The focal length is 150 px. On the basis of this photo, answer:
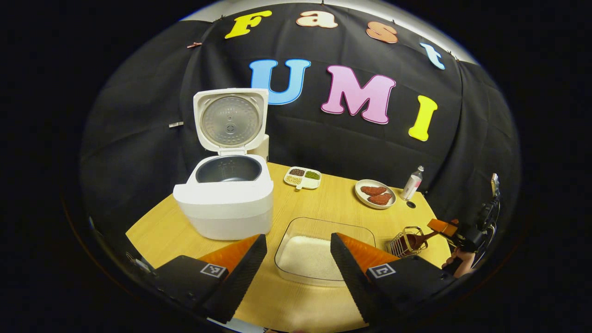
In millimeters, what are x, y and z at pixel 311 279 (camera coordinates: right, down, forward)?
(28, 220, 190)

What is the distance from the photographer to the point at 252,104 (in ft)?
1.322

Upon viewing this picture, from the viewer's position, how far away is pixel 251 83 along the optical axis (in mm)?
662

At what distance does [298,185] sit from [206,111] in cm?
46.5

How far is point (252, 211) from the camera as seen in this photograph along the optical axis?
274mm

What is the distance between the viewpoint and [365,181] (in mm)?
655

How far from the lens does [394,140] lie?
64.3cm

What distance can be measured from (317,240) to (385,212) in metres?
0.325

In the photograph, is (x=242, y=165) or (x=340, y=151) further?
(x=340, y=151)

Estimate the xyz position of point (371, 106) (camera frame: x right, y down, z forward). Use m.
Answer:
(0.367, -0.349, 0.589)

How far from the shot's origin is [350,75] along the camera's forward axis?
53.7 centimetres

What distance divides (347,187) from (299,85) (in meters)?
0.604

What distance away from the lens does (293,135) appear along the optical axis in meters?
0.760

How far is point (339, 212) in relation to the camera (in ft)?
1.571

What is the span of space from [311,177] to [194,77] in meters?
1.056

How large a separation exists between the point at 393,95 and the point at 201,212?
2.931ft

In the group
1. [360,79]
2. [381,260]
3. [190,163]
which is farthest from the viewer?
[190,163]

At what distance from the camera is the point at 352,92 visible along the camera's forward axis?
58.2 centimetres

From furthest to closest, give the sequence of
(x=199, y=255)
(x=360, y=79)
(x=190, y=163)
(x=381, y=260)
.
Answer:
1. (x=190, y=163)
2. (x=360, y=79)
3. (x=199, y=255)
4. (x=381, y=260)

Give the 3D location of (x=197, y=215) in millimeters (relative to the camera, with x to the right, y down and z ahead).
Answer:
(-203, 107, 242)

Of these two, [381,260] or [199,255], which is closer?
[381,260]

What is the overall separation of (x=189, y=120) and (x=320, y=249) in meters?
1.070

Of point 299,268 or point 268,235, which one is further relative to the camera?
point 268,235
